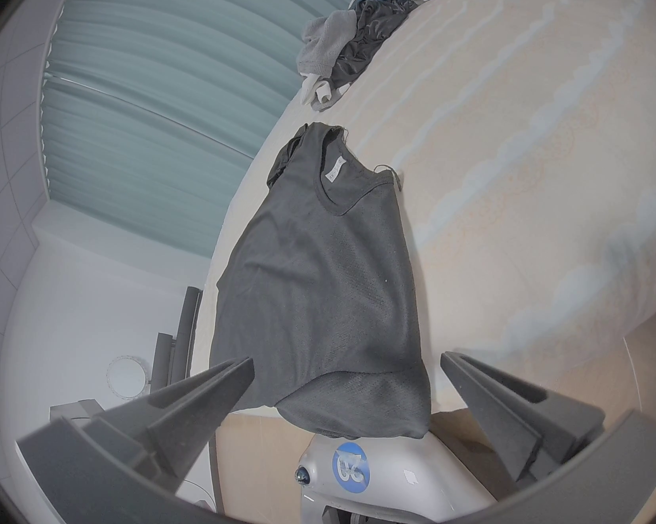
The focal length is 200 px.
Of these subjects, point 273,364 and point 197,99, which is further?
point 197,99

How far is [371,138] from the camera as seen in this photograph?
203mm

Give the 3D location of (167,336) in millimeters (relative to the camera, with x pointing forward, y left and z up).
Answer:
(1902, 1806, -837)

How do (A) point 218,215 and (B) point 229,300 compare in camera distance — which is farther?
(A) point 218,215

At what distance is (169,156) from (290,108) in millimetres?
1408

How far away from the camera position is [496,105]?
0.300 ft

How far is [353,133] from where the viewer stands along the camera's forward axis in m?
0.240

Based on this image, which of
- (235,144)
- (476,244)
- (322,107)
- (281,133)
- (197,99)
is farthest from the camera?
(235,144)

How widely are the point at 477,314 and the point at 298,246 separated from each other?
0.206m

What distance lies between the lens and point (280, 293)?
25.3 cm

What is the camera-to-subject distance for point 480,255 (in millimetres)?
89

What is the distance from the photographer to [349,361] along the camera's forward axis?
13.2 centimetres

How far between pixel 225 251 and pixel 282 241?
0.649 metres

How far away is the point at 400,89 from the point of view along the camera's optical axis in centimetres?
18.6

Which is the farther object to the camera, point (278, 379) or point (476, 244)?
point (278, 379)

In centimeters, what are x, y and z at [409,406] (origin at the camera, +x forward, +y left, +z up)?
(9.8, -4.5, -8.3)

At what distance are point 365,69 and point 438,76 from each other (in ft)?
0.783

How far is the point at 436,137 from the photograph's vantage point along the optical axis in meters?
0.129

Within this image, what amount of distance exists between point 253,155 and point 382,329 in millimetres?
1951

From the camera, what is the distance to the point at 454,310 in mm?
94

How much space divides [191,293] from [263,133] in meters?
2.008

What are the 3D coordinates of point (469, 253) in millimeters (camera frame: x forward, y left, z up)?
(94, -74, 4)

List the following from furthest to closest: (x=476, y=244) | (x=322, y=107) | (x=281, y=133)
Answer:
(x=281, y=133)
(x=322, y=107)
(x=476, y=244)
